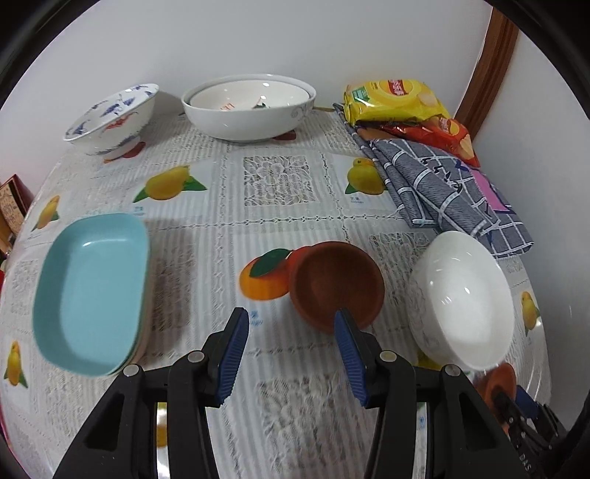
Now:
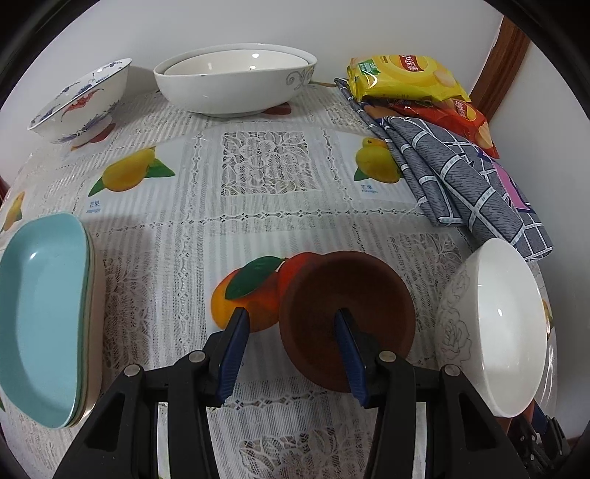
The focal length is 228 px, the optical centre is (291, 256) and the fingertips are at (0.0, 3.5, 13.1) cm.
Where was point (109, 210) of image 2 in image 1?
[153, 214]
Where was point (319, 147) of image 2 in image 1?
[318, 168]
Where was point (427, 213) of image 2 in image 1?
[404, 217]
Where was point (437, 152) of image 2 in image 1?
[411, 167]
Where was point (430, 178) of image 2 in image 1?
[406, 189]
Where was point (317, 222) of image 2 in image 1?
[316, 225]
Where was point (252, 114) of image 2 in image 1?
[264, 140]
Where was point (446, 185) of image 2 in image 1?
[418, 193]
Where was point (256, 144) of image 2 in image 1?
[269, 166]
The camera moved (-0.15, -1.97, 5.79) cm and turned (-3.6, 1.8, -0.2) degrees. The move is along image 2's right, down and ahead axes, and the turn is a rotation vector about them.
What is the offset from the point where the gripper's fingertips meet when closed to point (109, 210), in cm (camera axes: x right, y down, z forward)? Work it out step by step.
Match in image 1: (153, 214)
Lens distortion: too large to triangulate
Depth by eye: about 14.1 cm
Right of the camera: about -15.1 cm
Down from the camera: about -3.8 cm
From the fingertips = (right, down, depth) - fingertips = (-15.1, -3.8, 14.1) - (0.0, 3.5, 13.1) = (-15.1, -7.3, 1.0) cm
Is that point where the fingertips would close? no
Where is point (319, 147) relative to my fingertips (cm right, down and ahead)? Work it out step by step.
Match in image 1: (318, 168)
Lens distortion: small
Corrected for the turn = (318, 168) rotated by (3.6, -1.8, 0.2) degrees = (312, 152)
Parallax in x = 312 - 319 = -7 px, too small to triangulate
Depth by eye: about 19.9 cm
Right of the camera: about 2.7 cm
Down from the camera: about -10.4 cm
From the fingertips = (right, down, depth) - fingertips = (2.7, -10.4, 19.9) - (0.0, 3.5, 13.1) = (2.7, -13.9, 6.8) cm
Is that point where the fingertips would close? no
